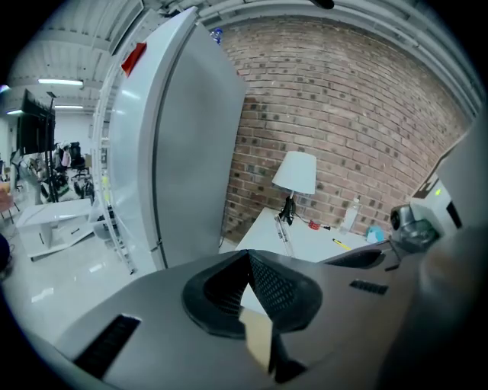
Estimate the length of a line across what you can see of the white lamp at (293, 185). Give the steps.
Actual size ≈ 17.6 cm
Endpoints: (274, 175), (308, 194)
Size in pixels = √((308 − 274)² + (194 − 175)²) = 39 px
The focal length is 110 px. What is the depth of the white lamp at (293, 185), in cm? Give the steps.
Depth = focal length × actual size / size in pixels = 110 × 17.6 / 39 = 49.6 cm
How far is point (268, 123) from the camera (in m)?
0.648
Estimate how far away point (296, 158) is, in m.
0.476
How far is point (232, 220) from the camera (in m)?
0.888
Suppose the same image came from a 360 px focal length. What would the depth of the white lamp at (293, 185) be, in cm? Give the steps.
Depth = focal length × actual size / size in pixels = 360 × 17.6 / 39 = 162.5 cm
